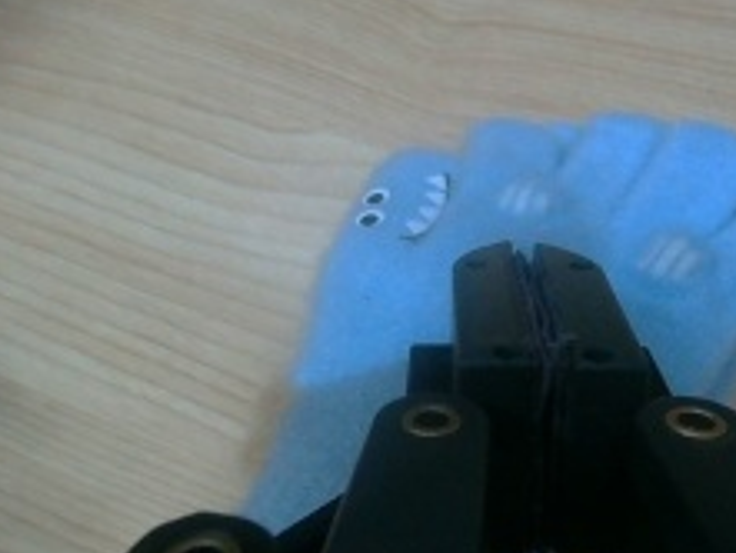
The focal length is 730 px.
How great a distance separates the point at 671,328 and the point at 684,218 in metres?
0.03

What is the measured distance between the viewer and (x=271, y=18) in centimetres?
22.2

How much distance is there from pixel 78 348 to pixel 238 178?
56 mm

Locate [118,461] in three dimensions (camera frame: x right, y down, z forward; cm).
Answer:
(-5.3, 3.9, 16.0)

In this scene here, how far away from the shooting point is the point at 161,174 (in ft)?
0.65

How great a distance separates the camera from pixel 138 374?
0.17 m

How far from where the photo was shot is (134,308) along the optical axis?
17.9 centimetres

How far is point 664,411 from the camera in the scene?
0.07m

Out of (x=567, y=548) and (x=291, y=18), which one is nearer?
(x=567, y=548)

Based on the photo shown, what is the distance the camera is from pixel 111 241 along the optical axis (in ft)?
0.63

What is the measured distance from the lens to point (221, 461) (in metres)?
0.15

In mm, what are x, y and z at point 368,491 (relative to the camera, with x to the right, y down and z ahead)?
(0, 19, 65)

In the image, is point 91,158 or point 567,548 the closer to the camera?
point 567,548

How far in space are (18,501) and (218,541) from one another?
119 mm

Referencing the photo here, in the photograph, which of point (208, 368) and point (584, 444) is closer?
point (584, 444)

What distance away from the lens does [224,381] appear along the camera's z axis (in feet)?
0.54

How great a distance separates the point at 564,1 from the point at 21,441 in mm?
176

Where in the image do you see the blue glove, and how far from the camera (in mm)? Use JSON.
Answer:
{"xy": [577, 231], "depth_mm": 139}
